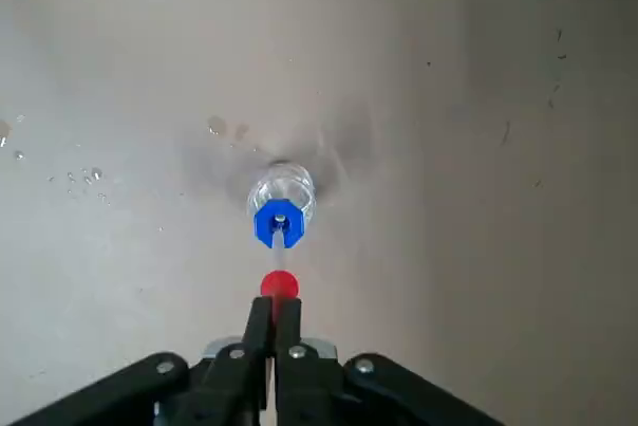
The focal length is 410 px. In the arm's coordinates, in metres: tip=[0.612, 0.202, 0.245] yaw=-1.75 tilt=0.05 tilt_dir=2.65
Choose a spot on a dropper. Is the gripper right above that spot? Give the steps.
Dropper: at (279, 285)
Going straight down, the gripper lands at: (292, 221)
Error right in the image: about 0.000 m
Error up in the image: about 0.008 m (measured in the arm's xy plane; from this camera angle, the point appears below the landing spot)
Image right, in the arm's axes = (cos(yaw), sin(yaw)) = (cos(-1.75), sin(-1.75)) = (-0.178, -0.984)
Image up, in the arm's axes = (-sin(yaw), cos(yaw)) = (0.984, -0.178)
Move = error right * image right + error up * image up = 0.000 * (-0.178, -0.984) + 0.008 * (0.984, -0.178) = (0.008, -0.001) m
Target = tip + move = (0.612, 0.202) + (0.008, -0.001) = (0.620, 0.201) m
Length of the move = sqrt(0.008^2 + (-0.001)^2) = 0.008 m
Lined up (within 0.02 m)? 0.008 < 0.02, so yes
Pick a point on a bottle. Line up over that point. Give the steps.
Bottle: at (280, 204)
Going straight down, the gripper lands at: (292, 221)
Error right in the image: about -0.008 m
Error up in the image: about 0.012 m
Image right, in the arm's axes = (cos(yaw), sin(yaw)) = (cos(-1.75), sin(-1.75)) = (-0.178, -0.984)
Image up, in the arm's axes = (-sin(yaw), cos(yaw)) = (0.984, -0.178)
Move = error right * image right + error up * image up = -0.008 * (-0.178, -0.984) + 0.012 * (0.984, -0.178) = (0.013, 0.006) m
Target = tip + move = (0.612, 0.202) + (0.013, 0.006) = (0.625, 0.208) m
Length of the move = sqrt(0.013^2 + 0.006^2) = 0.014 m
Lined up before the move (within 0.02 m)? 0.014 < 0.02, so yes
